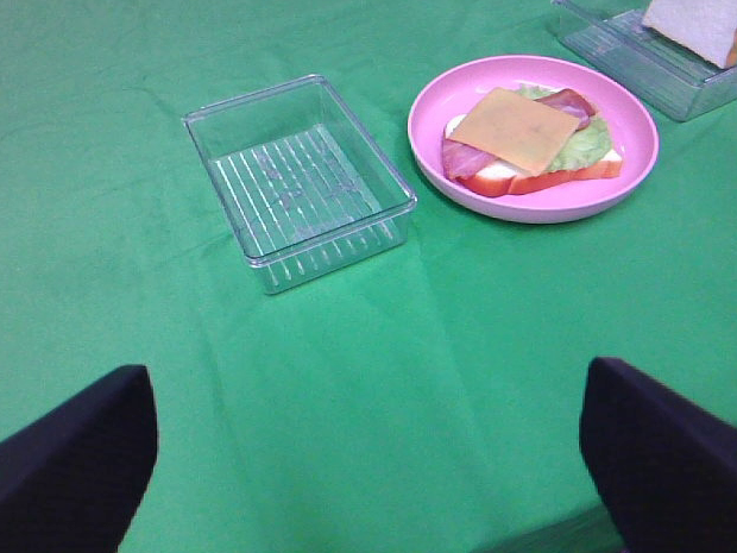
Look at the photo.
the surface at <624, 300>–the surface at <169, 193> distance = 15.0 inches
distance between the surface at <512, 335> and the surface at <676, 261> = 5.8 inches
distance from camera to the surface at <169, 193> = 20.2 inches
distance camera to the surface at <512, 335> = 16.3 inches
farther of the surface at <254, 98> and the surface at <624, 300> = the surface at <254, 98>
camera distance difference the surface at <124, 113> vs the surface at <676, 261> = 5.5 inches
